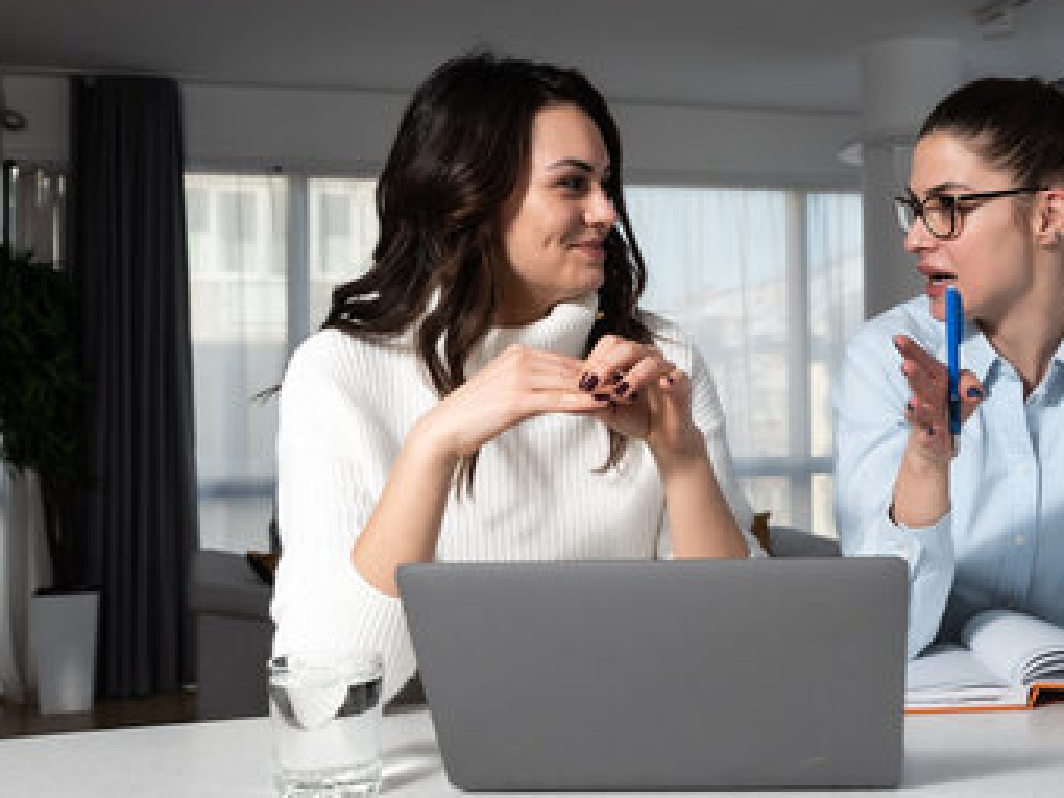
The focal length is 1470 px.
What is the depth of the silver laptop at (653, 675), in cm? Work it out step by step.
Endpoints: (419, 675), (906, 675)
Physical size ≈ 33.1 cm
Size in the image = 906 - 419 = 487 px
Distance from the camera = focal length × physical size / size in the image = 1470 × 33.1 / 487 = 99.9 cm
